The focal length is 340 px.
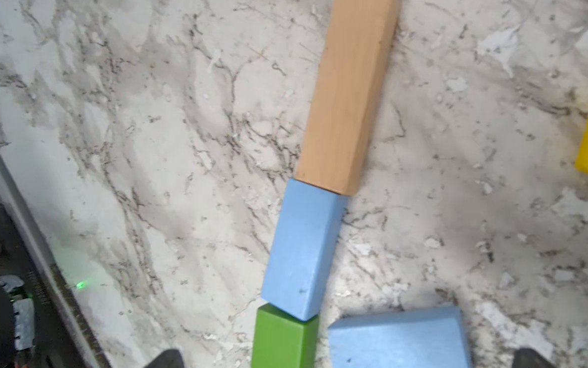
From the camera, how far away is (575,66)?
0.393ft

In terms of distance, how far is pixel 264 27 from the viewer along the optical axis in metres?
0.200

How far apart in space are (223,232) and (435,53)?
15.1 centimetres

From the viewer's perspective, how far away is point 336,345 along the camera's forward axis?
0.155 metres

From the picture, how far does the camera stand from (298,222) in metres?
0.168

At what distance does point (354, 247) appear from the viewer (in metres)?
0.168

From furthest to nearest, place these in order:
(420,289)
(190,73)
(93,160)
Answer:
(93,160), (190,73), (420,289)

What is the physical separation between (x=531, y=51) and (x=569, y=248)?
7.7 centimetres

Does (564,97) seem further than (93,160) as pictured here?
No

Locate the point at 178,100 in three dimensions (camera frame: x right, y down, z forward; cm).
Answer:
(-7.4, -5.2, 23.5)

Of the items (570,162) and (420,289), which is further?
(420,289)

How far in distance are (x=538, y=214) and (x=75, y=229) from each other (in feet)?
1.045

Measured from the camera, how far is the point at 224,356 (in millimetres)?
210

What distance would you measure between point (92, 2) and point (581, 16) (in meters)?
0.327

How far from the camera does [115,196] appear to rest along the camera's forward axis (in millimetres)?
267

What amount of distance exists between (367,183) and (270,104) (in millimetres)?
73

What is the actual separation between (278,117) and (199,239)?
89 mm

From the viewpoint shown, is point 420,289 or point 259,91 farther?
point 259,91

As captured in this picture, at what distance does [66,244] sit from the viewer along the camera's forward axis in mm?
297

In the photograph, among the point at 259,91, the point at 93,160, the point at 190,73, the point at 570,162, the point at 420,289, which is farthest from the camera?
the point at 93,160

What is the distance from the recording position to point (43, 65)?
1.058 feet

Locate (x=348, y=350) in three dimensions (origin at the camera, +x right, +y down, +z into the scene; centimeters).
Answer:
(2.6, 7.1, 15.2)

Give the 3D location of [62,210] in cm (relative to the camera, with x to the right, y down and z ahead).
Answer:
(-18.6, 2.0, 30.2)
